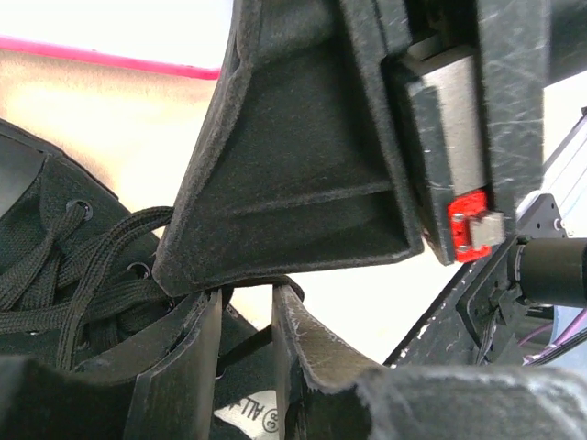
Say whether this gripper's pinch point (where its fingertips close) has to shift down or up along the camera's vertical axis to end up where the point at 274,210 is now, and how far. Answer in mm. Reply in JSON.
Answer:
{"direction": "up", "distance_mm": 29}

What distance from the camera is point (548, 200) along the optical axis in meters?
0.441

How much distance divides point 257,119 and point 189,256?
47mm

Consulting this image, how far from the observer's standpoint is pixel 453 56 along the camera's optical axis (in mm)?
70

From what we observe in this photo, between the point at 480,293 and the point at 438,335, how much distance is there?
59 mm

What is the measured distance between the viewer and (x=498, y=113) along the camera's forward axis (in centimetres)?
7.2

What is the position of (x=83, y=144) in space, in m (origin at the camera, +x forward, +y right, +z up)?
(0.186, -0.103, 0.037)

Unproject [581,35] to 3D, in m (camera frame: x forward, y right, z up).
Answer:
(0.077, 0.053, 0.034)

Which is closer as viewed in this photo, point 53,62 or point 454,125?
point 454,125

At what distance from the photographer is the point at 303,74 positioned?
0.085m

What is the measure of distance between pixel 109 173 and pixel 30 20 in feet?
0.238

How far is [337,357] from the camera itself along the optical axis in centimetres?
7.8

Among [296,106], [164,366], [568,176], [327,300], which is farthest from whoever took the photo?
[568,176]

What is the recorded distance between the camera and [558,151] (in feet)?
1.600

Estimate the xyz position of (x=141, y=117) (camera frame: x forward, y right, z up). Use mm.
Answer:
(203, -80, 54)

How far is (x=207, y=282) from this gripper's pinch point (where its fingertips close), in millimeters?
28

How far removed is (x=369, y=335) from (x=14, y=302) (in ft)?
0.759

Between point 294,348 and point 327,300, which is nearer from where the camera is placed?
point 294,348

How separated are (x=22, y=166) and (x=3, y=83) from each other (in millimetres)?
60

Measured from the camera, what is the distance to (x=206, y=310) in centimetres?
10.9

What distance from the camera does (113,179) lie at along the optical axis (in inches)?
7.60

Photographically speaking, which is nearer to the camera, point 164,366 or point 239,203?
point 164,366

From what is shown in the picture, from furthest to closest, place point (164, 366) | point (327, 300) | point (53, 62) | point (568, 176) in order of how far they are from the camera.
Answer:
point (568, 176) > point (327, 300) > point (53, 62) > point (164, 366)

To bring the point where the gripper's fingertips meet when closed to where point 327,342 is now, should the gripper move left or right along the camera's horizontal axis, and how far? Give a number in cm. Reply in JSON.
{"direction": "right", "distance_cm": 2.6}

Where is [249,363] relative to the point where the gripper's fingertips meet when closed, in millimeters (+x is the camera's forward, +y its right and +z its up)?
(19, -1, -35)

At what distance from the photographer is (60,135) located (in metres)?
0.180

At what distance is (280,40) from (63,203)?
0.362ft
